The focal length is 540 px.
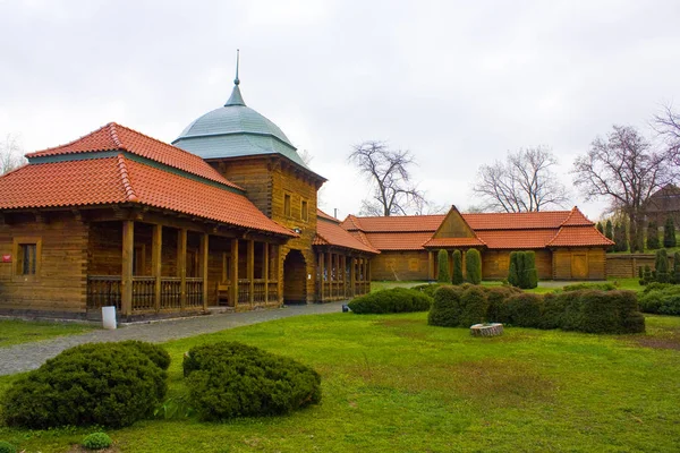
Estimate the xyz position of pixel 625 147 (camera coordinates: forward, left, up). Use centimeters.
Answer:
(5050, -2657, 734)

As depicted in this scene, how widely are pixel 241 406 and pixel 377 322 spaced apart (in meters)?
11.2

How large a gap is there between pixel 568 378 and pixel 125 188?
39.7 feet

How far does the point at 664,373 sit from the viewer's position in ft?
27.1

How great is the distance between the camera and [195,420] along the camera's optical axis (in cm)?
570

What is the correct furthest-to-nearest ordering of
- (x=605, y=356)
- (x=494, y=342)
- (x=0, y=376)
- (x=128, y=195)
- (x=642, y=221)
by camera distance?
1. (x=642, y=221)
2. (x=128, y=195)
3. (x=494, y=342)
4. (x=605, y=356)
5. (x=0, y=376)

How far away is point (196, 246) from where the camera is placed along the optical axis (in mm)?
21656

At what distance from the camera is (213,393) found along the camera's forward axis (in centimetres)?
570

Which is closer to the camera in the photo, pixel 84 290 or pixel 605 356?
pixel 605 356

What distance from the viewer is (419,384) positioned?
741 cm

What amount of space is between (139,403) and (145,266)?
1405 centimetres

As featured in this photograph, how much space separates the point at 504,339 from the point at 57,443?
388 inches

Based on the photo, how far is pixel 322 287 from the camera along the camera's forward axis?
96.3 feet

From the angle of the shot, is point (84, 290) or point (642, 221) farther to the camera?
point (642, 221)

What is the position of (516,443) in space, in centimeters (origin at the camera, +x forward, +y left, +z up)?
(497, -162, -199)

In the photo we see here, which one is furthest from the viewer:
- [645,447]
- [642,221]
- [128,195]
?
[642,221]

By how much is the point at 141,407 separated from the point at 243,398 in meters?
1.04

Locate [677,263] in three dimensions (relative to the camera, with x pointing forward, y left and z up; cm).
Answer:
(3300, -2054, -224)

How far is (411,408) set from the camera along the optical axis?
620 cm

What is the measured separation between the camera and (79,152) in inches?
695

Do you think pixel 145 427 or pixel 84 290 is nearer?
pixel 145 427

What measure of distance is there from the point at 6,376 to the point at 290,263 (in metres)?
21.5

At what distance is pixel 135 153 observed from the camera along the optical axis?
17.7m
